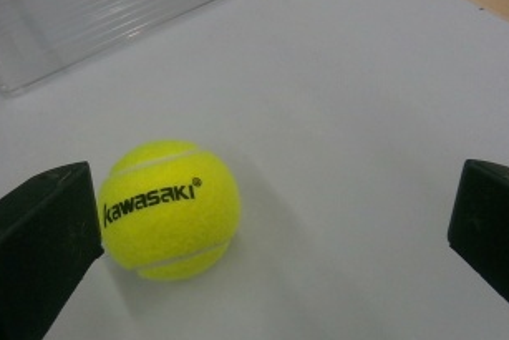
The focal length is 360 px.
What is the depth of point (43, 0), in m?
0.328
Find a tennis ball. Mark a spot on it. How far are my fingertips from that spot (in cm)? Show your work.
Where the fingertips would meet: at (276, 201), depth ≈ 11.2 cm
Tennis ball: at (169, 201), depth ≈ 14.5 cm
Forward = object depth − fingertip depth = 14.5 − 11.2 = 3.3 cm
Right of the fingertips ≈ -4.0 cm
Down from the fingertips ≈ 0.2 cm
Total distance = √(forward² + right² + down²) = √(3.3² + (-4.0)² + 0.2²) = 5.2 cm
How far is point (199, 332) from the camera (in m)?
0.178
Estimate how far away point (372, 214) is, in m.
0.207
